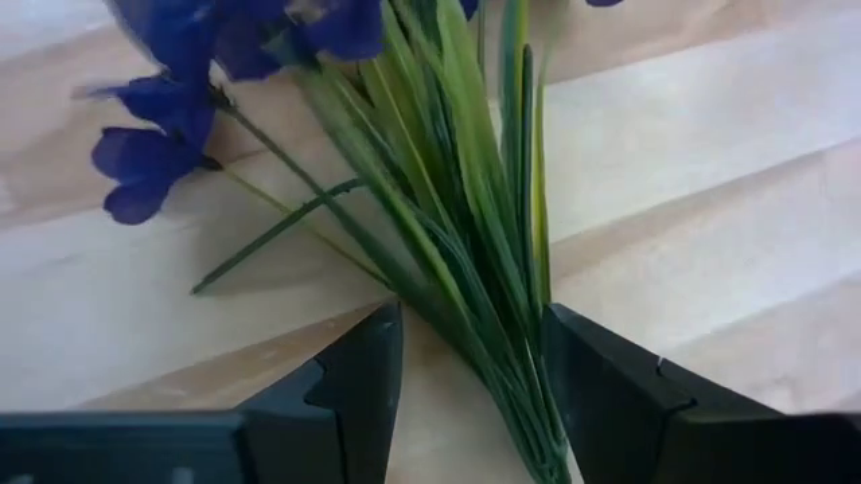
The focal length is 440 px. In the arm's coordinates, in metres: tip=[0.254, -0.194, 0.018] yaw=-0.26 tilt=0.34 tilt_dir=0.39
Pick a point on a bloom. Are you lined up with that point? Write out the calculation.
Bloom: pixel (141, 159)
Where the gripper would land: (469, 317)
Offset right in the image: about -0.075 m
Offset up in the image: about 0.040 m
Image right, in the arm's axes = (cos(yaw), sin(yaw)) = (cos(-0.26), sin(-0.26)) = (0.966, -0.257)
Image up, in the arm's axes = (-sin(yaw), cos(yaw)) = (0.257, 0.966)
Move = offset right * image right + offset up * image up = -0.075 * (0.966, -0.257) + 0.040 * (0.257, 0.966) = (-0.062, 0.058) m
New position = tip + move = (0.254, -0.194) + (-0.062, 0.058) = (0.192, -0.136) m
Distance to move = sqrt((-0.062)^2 + 0.058^2) = 0.085 m
Lined up (within 0.02 m)? 0.085 >= 0.02, so no
